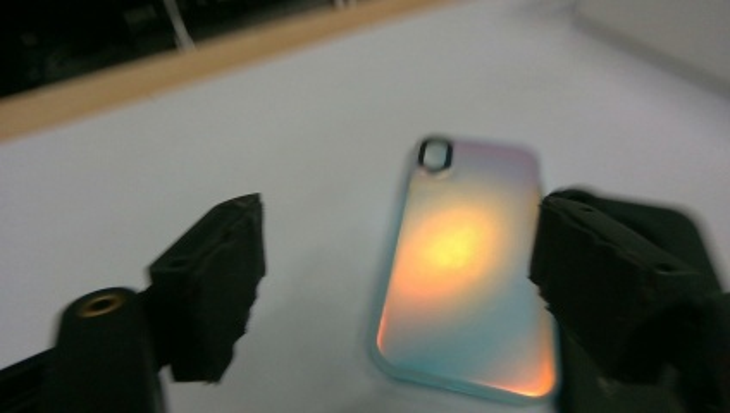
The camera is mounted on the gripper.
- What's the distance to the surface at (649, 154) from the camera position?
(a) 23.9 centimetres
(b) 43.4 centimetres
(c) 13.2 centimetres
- (a)
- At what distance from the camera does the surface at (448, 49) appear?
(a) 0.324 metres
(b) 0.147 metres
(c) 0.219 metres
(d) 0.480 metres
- (a)
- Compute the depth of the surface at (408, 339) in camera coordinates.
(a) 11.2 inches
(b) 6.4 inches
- (b)
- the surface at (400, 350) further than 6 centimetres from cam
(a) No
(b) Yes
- (b)
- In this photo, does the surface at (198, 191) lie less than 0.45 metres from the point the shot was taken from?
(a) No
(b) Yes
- (b)
